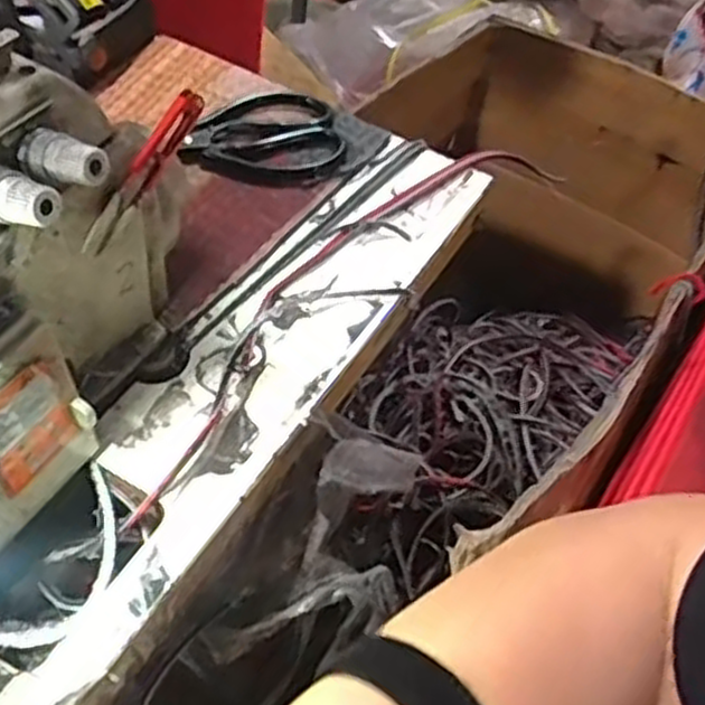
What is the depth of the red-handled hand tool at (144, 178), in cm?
46.3
